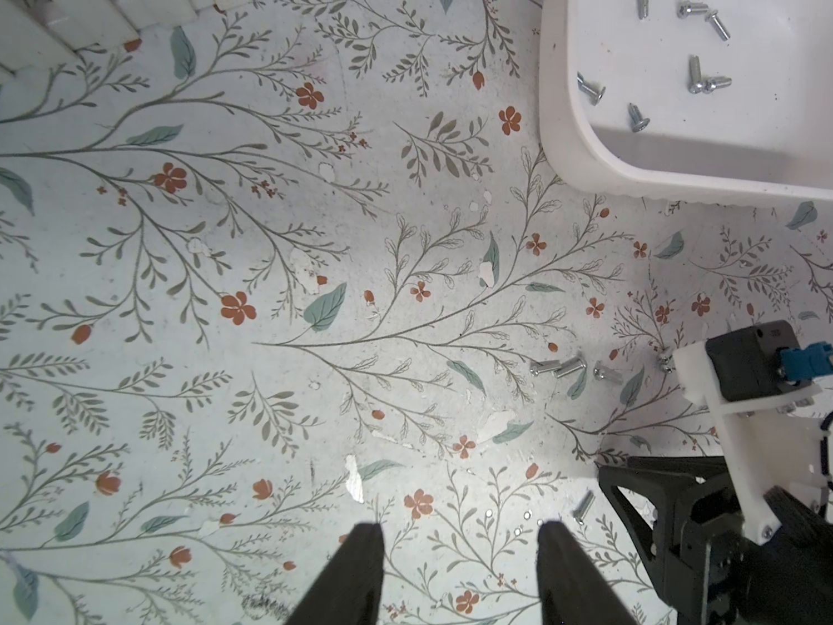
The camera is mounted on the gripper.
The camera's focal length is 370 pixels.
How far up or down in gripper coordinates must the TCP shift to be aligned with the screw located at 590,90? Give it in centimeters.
In the gripper's own frame, the vertical correction needed to align with the screw located at 590,90 is 11.0 centimeters up.
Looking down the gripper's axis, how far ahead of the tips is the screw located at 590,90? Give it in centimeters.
Approx. 23.2 centimeters.
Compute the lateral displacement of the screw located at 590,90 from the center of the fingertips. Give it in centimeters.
Roughly 8.4 centimeters to the right for the screw located at 590,90.
